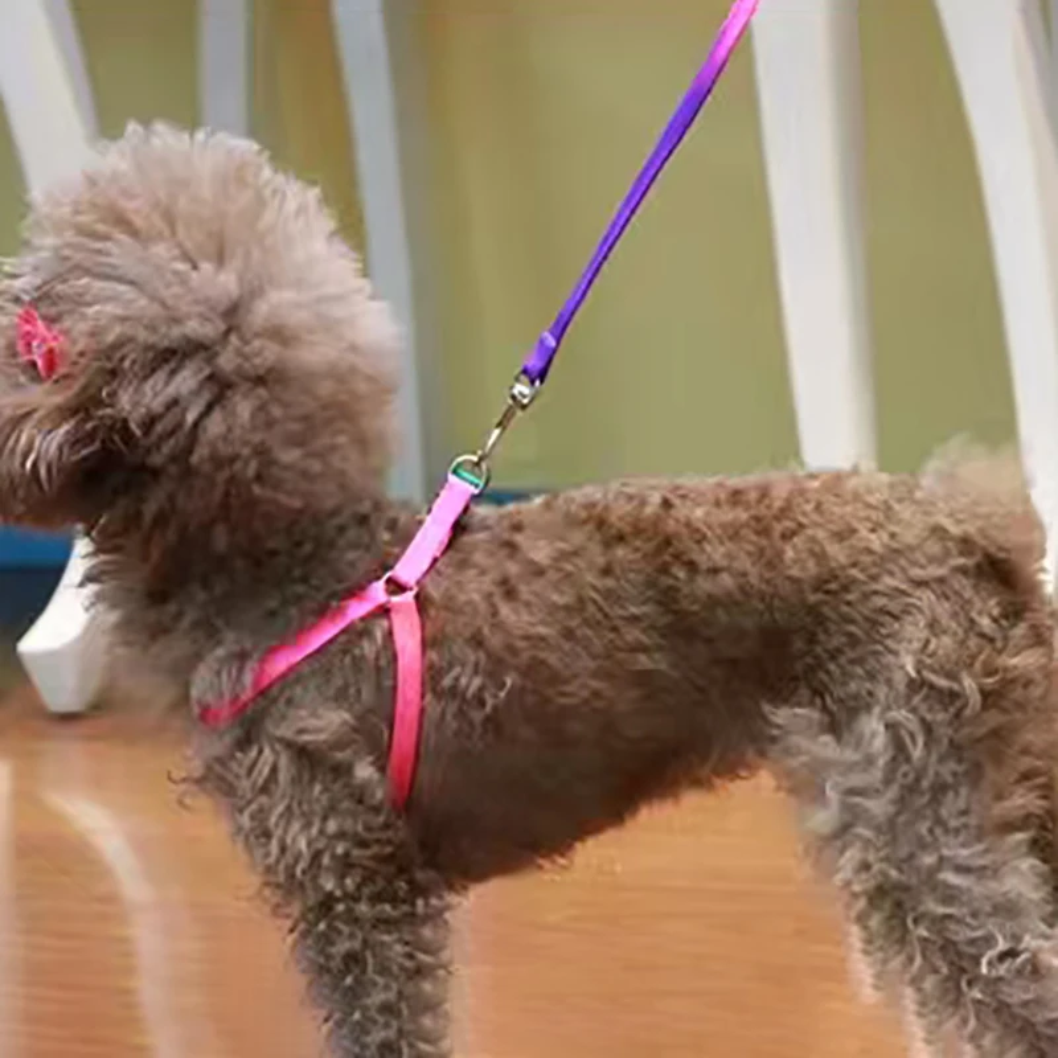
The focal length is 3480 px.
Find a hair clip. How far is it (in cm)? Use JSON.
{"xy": [37, 343], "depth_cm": 143.6}
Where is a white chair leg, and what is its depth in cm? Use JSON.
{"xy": [66, 643], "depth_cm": 224.8}
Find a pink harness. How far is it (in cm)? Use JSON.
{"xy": [402, 632], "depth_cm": 146.4}
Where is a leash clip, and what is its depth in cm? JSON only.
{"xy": [505, 419], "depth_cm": 154.2}
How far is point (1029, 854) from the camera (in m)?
1.479
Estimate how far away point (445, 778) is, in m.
1.482
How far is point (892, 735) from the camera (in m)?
1.459
